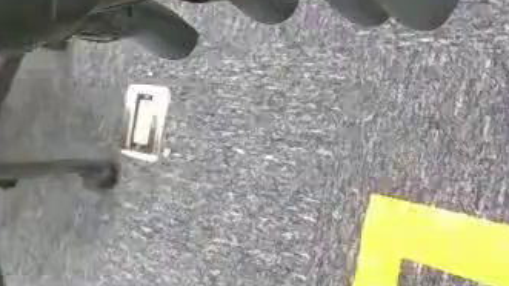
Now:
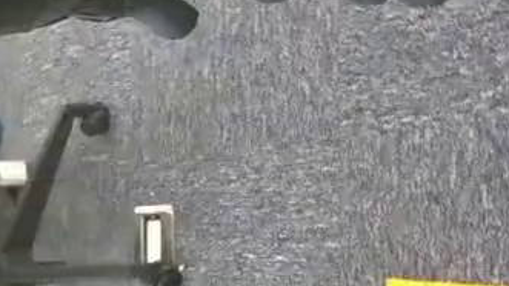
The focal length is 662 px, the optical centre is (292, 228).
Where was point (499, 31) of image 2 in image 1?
out of view
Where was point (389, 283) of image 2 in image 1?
[374, 199]
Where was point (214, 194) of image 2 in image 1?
[214, 84]
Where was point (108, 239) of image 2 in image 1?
[95, 114]
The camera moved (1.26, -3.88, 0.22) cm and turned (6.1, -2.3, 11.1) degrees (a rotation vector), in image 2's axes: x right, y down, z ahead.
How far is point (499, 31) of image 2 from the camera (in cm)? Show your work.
Same point in image 1: out of view, so can't triangulate
Depth ≈ 68.9 cm
